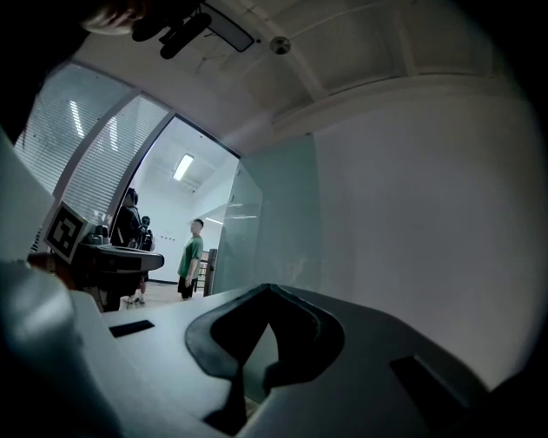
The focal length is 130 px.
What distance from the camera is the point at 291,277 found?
778 millimetres

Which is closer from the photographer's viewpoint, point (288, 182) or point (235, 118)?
point (288, 182)

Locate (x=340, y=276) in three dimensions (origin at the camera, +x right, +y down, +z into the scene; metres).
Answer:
(0.403, 0.349, 0.716)

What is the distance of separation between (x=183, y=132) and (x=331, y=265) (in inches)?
148.80

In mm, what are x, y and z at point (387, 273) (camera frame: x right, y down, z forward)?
(632, 302, 567)

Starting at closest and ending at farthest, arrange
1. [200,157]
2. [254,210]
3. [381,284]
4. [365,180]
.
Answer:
1. [381,284]
2. [365,180]
3. [254,210]
4. [200,157]

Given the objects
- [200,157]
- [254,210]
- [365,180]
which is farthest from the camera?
[200,157]

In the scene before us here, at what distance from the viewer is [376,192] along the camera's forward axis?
2.405 feet

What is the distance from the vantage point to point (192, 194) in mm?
4286

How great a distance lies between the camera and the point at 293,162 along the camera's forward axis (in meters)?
1.061

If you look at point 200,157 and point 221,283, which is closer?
point 221,283

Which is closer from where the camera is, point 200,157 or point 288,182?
point 288,182

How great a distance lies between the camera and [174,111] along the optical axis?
856 millimetres

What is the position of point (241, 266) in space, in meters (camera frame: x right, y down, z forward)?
(-0.262, 0.391, 1.018)

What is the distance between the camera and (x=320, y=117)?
5.154 ft

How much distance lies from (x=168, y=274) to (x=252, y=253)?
4301 millimetres

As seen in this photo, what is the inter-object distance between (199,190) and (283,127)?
3434 mm

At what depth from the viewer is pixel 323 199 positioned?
92.0 cm

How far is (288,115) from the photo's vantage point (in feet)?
6.623

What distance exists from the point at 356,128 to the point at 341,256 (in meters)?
1.119

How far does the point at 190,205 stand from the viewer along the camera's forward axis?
4234mm

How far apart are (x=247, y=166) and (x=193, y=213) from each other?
330.3cm

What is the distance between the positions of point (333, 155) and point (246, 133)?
1.241 m
